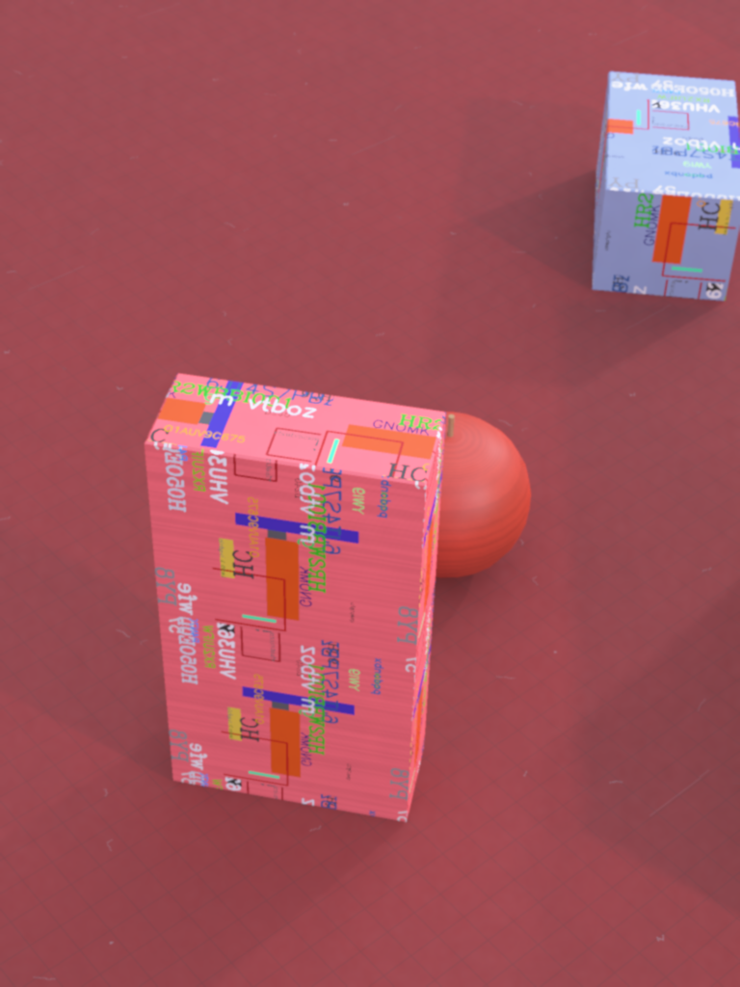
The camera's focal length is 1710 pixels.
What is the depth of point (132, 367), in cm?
84.4
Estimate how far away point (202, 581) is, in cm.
57.7
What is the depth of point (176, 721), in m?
0.629
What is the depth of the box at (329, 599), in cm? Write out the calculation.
Physical span ≈ 9.7 cm
Endpoints: (157, 588), (433, 607)
Apparent span = sqrt((433 - 157)^2 + (607 - 588)^2) = 277 px
Distance from the camera = focal length * physical span / apparent span = 1710 * 9.7 / 277 = 59.9 cm
